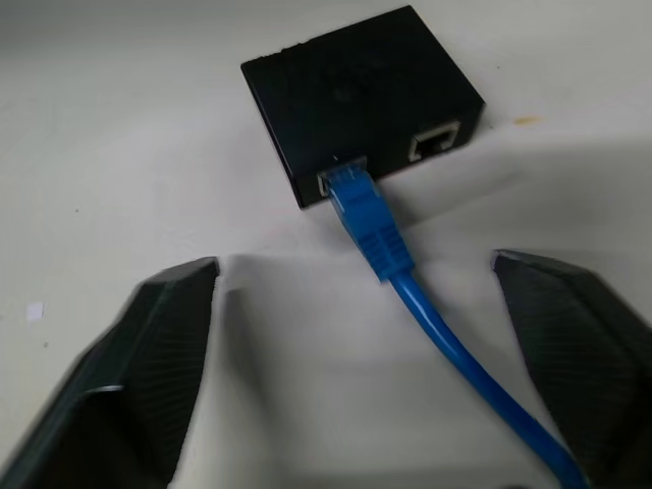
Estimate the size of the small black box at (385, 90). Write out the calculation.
Actual size ≈ 5.2 cm
Opposite edges: (271, 136), (453, 64)
Apparent size = √((453 - 271)² + (136 - 64)²) = 196 px
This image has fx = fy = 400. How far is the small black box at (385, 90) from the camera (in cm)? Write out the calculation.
Depth = focal length · actual size / apparent size = 400 · 5.2 / 196 = 10.6 cm
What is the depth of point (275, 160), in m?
0.122
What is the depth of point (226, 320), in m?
0.103
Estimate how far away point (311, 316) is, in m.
0.102
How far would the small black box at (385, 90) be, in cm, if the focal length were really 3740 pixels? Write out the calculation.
Depth = focal length · actual size / apparent size = 3740 · 5.2 / 196 = 99.2 cm
